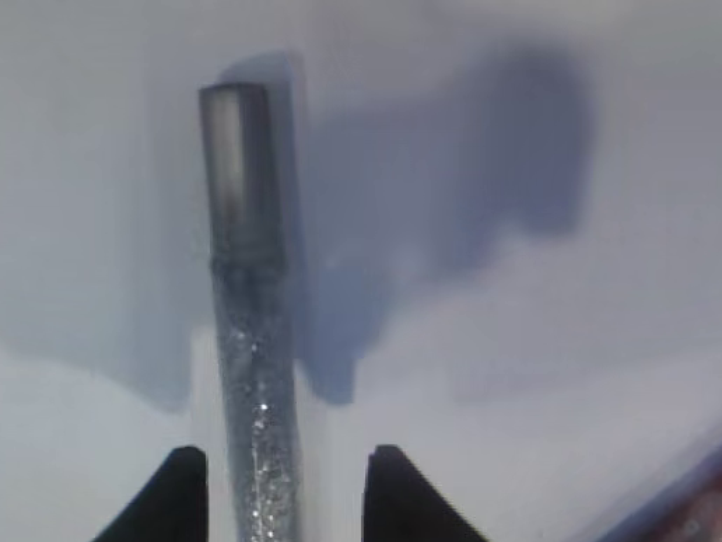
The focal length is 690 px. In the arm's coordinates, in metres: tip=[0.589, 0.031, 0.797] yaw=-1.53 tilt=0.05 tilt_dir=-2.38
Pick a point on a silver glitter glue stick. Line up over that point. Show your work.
Silver glitter glue stick: pixel (253, 422)
Spot straight below the gripper: (283, 428)
Gap right in the picture ≈ -0.006 m
Gap up in the picture ≈ 0.002 m
Picture right, in the arm's axes = (cos(yaw), sin(yaw)) = (cos(-1.53), sin(-1.53)) = (0.041, -0.999)
Picture up, in the arm's axes = (-sin(yaw), cos(yaw)) = (0.999, 0.041)
Move = gap right × picture right + gap up × picture up = -0.006 × (0.041, -0.999) + 0.002 × (0.999, 0.041) = (0.002, 0.006) m
Goal = tip + move = (0.589, 0.031) + (0.002, 0.006) = (0.591, 0.037) m
Length of the move = √(0.002² + 0.006²) = 0.006 m
Lined up already (within 0.02 m)? 0.006 < 0.02, so yes
